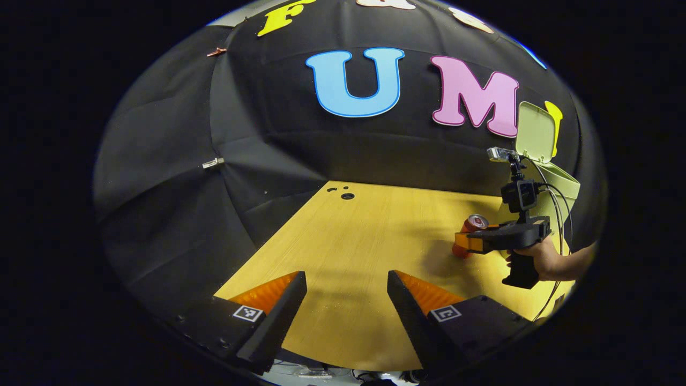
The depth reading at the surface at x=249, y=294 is 3.8 in.
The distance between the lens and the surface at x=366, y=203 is 25.0 in.
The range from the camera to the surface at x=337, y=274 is 13.8 in.
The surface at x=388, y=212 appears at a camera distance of 22.5 in.
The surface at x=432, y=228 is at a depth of 18.7 in.
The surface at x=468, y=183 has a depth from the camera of 22.1 in.
